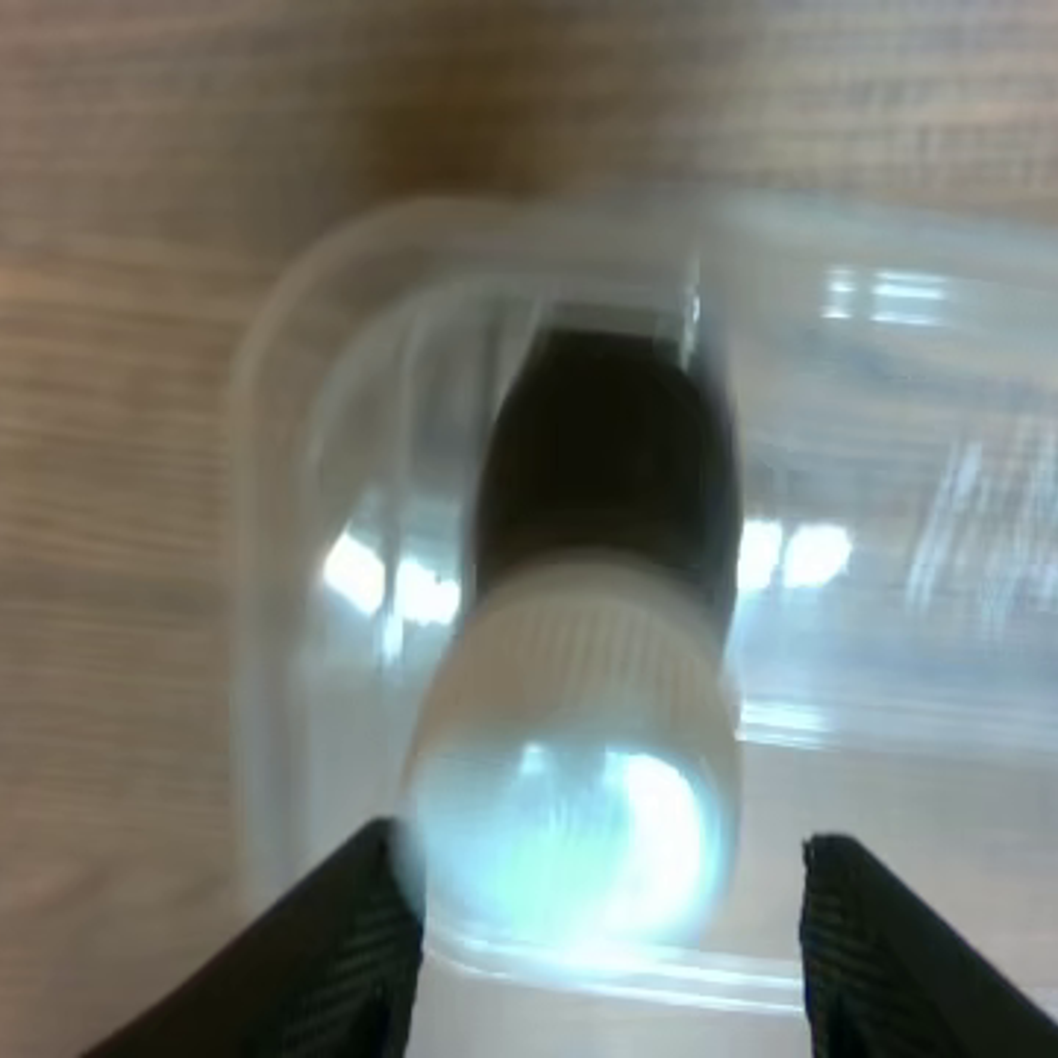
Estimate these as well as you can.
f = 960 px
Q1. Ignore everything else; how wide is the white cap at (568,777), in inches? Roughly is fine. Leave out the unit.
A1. 1

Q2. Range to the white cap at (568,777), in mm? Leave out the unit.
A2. 76

